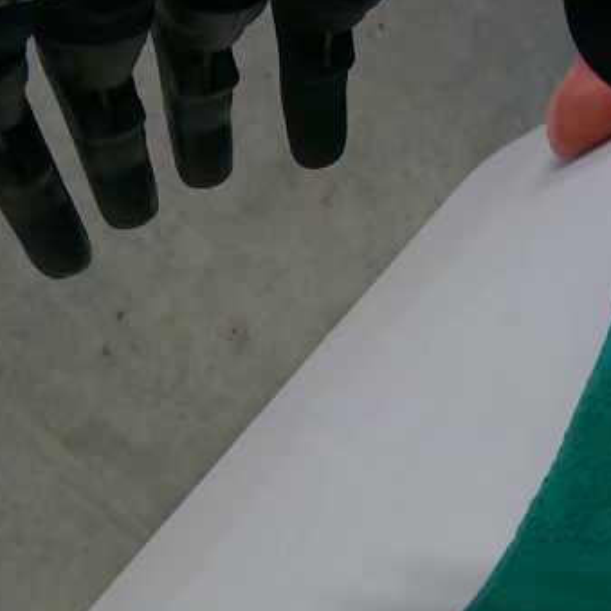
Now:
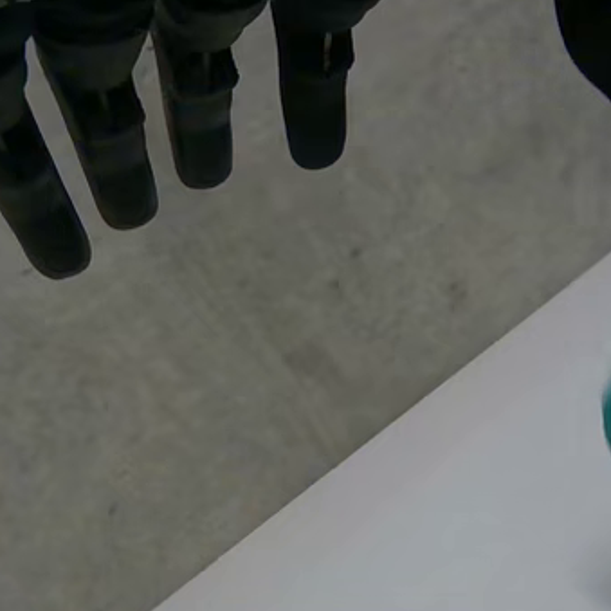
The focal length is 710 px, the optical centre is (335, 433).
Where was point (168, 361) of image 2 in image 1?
out of view
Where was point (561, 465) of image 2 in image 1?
[346, 505]
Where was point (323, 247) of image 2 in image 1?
[83, 315]
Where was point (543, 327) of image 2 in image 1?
[330, 355]
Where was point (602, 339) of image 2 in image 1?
[380, 360]
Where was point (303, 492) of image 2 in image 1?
[116, 580]
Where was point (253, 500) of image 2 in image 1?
[59, 602]
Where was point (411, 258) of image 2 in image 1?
[183, 310]
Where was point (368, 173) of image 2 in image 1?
[117, 230]
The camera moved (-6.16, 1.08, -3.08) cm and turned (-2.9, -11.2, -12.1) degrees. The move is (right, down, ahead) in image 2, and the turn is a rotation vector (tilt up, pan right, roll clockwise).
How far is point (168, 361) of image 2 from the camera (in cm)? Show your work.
Match in image 1: out of view, so can't triangulate
Estimated depth: about 67.1 cm
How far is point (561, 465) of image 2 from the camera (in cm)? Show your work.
Match in image 1: (346, 505)
Lens distortion: small
With the camera's turn undone = (346, 505) rotated by (2.9, 11.2, 12.1) degrees = (474, 486)
Shift in x = 474 - 561 = -87 px
Pixels from centre = 474 - 335 = 139 px
Depth = (focal length * move right - pixels from centre * move ahead) / shift = (710 * (-6.16) - 139 * (-3.08)) / (-87) = (-4373.6 - (-428.12)) / (-87) = -3945.48 / (-87) = 45.4 cm
